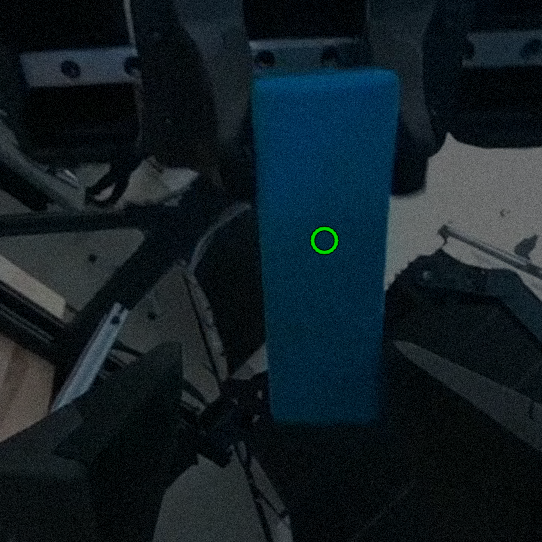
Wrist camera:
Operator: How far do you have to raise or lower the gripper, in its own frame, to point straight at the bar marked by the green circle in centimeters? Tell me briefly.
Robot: Just 3.1 centimetres up.
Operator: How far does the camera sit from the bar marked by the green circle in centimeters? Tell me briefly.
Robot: The depth is 9.0 centimetres.
